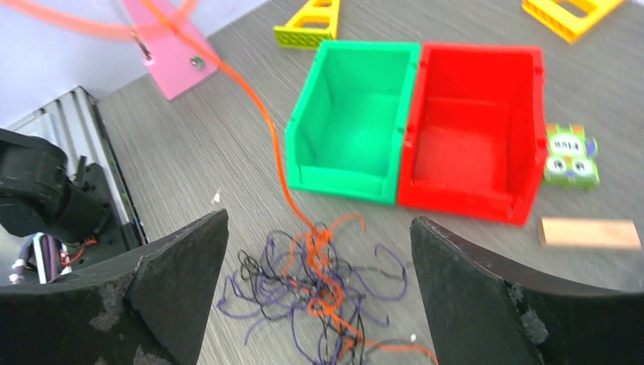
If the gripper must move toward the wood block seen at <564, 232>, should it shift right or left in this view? Right
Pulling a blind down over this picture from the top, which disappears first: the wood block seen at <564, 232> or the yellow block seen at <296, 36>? The yellow block
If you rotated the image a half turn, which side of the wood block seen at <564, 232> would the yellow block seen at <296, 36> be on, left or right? Right
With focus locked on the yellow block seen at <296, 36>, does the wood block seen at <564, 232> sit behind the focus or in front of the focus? In front of the focus
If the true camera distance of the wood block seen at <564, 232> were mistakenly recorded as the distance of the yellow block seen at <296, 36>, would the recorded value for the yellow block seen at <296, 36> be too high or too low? Too low
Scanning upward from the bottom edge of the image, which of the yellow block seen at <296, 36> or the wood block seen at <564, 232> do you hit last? The yellow block
